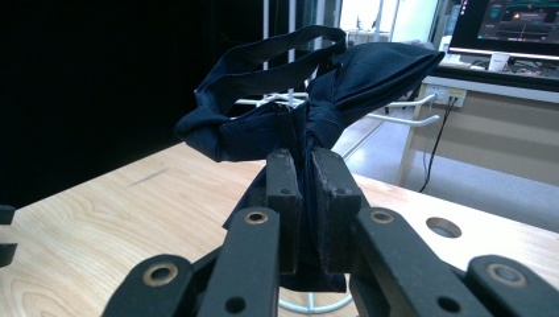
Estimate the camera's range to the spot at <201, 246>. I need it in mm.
374 mm, roughly.
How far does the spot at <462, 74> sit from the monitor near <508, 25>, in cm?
It comes to 44.5 cm.
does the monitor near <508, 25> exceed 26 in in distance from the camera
Yep
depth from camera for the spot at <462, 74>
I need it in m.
Maybe 1.247 m.
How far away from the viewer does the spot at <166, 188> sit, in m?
0.493 m or so.
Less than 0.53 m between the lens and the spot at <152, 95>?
Nope
